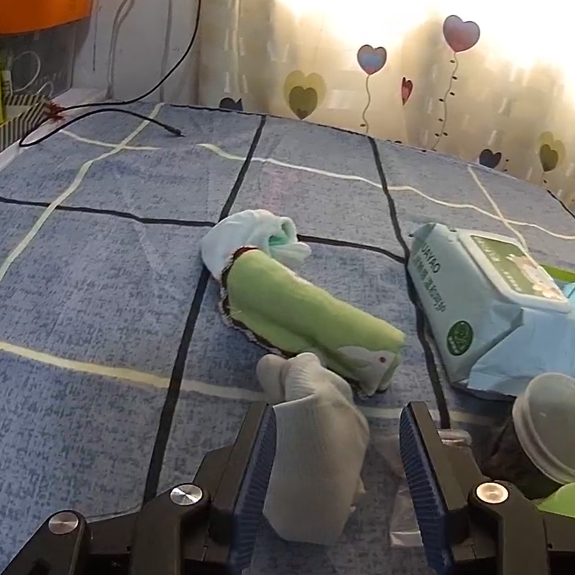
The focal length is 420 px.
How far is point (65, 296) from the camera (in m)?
0.25
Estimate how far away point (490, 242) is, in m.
0.31
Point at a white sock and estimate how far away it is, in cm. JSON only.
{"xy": [315, 488], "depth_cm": 16.8}
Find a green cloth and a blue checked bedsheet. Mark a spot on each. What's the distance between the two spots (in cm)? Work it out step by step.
Green cloth: at (281, 309), depth ≈ 23.5 cm
Blue checked bedsheet: at (54, 359), depth ≈ 21.2 cm
Gap in the image plane ≈ 14.3 cm
Depth gap = 23.5 - 21.2 = 2.3 cm
Total distance = √(gap in the image plane² + depth gap²) = √(14.3² + 2.3²) = 14.5 cm
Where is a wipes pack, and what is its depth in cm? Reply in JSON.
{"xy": [501, 319], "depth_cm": 24.8}
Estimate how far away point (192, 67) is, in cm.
53.4
